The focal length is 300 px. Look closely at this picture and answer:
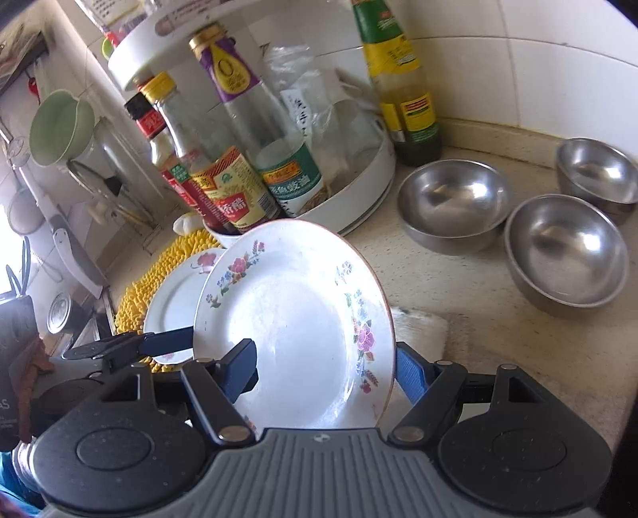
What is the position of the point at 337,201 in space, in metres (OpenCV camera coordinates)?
(0.018, -0.076, 0.302)

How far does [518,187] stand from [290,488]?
36.0 centimetres

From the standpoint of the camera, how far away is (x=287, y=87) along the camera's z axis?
0.956 ft

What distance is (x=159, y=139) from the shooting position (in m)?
0.27

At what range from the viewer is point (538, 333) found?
18.8 centimetres

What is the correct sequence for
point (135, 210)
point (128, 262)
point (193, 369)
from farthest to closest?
point (128, 262), point (135, 210), point (193, 369)

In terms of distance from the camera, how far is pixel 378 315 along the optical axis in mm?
128

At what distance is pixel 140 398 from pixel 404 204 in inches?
10.47

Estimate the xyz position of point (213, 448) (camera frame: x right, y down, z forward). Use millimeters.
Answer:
(-23, 37, 52)

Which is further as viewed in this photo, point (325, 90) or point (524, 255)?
point (325, 90)

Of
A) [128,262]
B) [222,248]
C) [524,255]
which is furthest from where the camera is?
[128,262]

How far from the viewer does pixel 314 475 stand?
45 millimetres

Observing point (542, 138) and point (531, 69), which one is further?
point (542, 138)

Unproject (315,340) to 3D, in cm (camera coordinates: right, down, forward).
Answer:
(-0.3, 3.5, 15.6)

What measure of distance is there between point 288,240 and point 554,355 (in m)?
0.21

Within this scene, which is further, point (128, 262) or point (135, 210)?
point (128, 262)

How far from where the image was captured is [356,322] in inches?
5.48

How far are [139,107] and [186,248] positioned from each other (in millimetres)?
243

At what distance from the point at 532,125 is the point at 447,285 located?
23.9 cm

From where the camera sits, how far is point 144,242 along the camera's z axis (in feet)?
1.94

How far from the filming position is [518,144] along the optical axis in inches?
11.20

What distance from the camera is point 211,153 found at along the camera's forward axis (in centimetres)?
25.6

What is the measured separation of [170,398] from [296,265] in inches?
4.28
